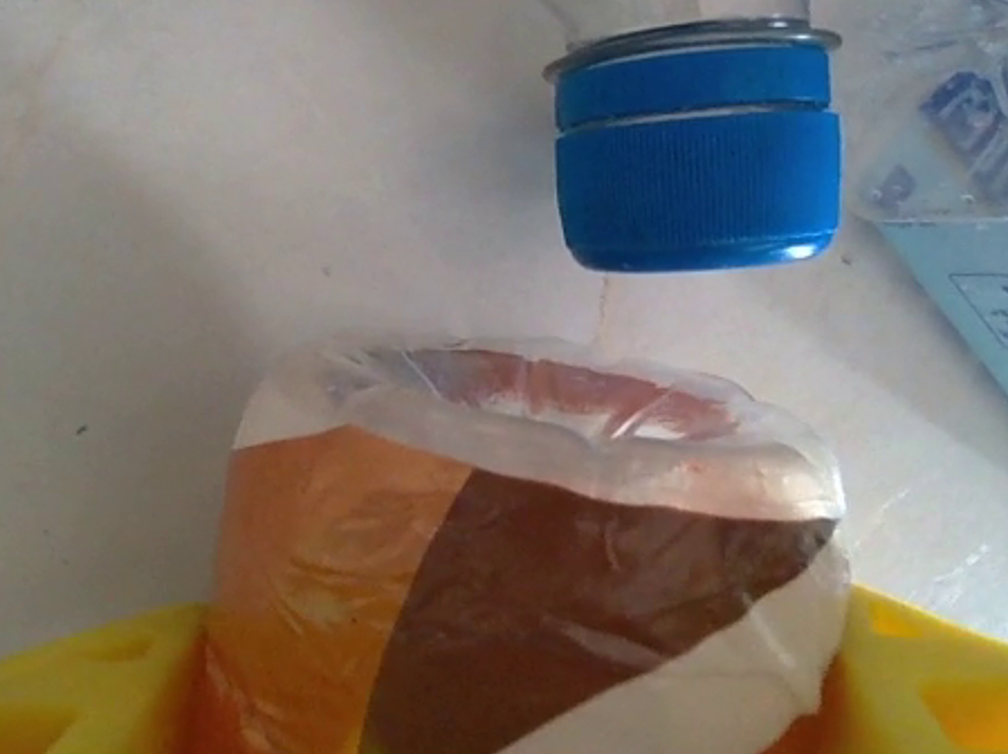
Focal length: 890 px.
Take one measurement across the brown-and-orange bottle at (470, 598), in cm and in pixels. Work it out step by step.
Real size ≈ 5.4 cm
Opposite edges: (214, 593), (845, 607)
Size in the image = √((845 - 214)² + (607 - 593)²) = 631 px
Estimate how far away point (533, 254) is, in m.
0.120
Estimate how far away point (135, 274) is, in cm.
10.3
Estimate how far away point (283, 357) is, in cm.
10.9
